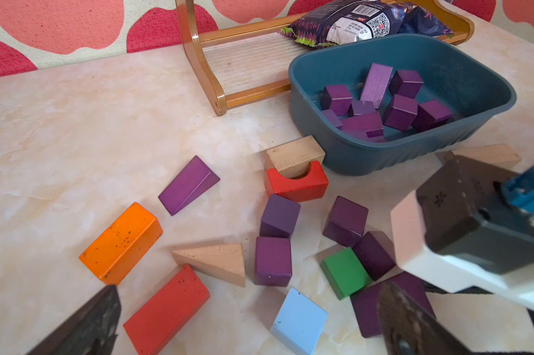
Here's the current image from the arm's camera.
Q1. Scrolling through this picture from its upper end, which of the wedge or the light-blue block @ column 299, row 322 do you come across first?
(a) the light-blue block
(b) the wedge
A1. b

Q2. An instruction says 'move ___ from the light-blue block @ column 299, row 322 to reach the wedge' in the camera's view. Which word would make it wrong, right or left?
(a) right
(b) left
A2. a

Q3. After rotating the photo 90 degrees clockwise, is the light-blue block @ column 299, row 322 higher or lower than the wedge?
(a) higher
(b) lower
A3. b

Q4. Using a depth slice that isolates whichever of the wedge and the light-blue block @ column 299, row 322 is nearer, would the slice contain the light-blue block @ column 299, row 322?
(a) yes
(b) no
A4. a

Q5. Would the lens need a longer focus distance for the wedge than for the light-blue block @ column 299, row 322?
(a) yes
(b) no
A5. a

